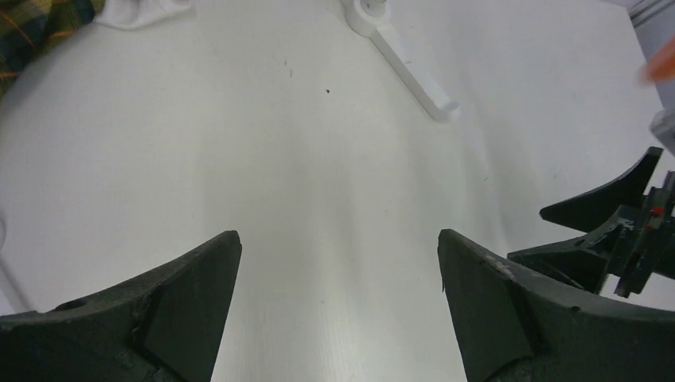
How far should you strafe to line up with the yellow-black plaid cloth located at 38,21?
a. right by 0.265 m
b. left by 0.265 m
b
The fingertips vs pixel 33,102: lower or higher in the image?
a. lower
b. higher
a
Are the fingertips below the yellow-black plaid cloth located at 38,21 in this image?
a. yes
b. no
a
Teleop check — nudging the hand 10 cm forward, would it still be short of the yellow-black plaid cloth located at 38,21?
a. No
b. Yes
b
